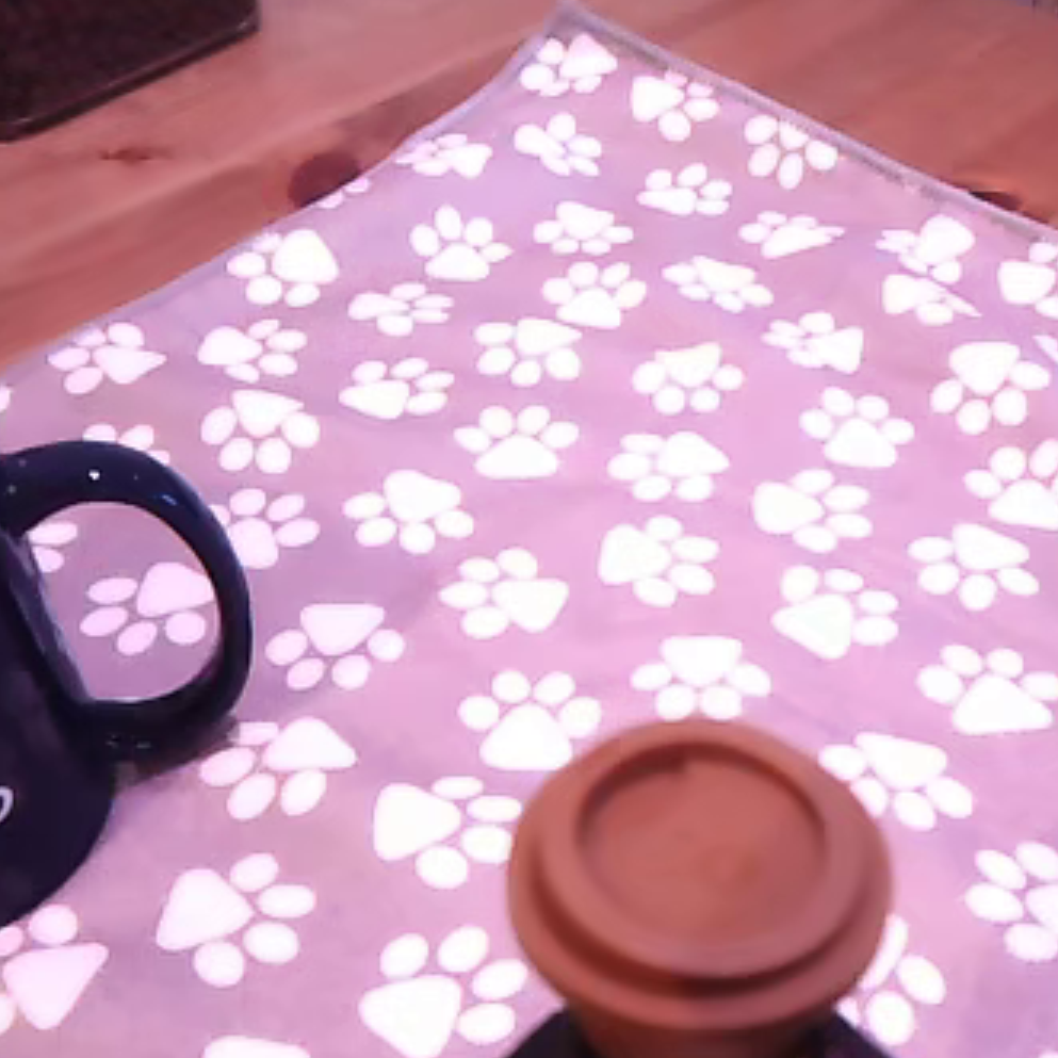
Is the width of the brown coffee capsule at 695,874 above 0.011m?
yes
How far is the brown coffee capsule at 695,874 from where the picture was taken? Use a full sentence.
The brown coffee capsule at 695,874 is at a depth of 0.108m.
